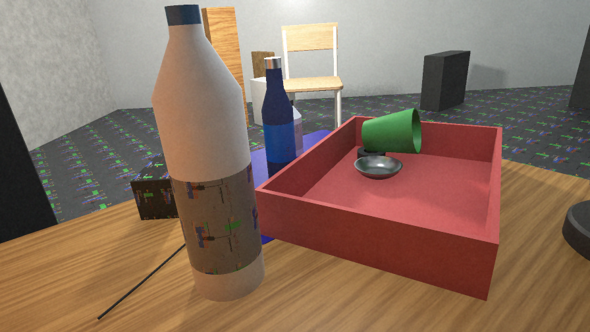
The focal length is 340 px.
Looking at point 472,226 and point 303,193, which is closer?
point 472,226

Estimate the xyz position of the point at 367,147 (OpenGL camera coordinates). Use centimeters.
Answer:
(15.0, 3.9, -70.0)

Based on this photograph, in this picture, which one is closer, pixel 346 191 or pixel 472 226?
pixel 472 226

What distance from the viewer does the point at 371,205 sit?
0.553 meters

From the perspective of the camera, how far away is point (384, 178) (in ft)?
2.038

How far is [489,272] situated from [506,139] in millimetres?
2464

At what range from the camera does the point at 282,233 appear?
48.0 cm

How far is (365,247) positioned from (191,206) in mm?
215

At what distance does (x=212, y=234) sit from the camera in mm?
351

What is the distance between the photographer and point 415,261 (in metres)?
0.389

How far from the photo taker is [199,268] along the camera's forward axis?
1.236ft

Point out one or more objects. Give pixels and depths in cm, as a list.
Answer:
- cup [394, 133]: 65.1 cm
- bowl [378, 166]: 67.7 cm
- bottle [208, 160]: 31.9 cm

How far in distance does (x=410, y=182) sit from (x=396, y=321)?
0.317 m

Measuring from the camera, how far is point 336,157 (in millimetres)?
712

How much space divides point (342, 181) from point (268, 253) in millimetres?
235

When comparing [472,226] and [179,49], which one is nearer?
[179,49]

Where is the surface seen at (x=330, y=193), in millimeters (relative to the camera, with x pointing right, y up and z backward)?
(63, -49, -601)

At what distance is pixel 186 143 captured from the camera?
311 mm
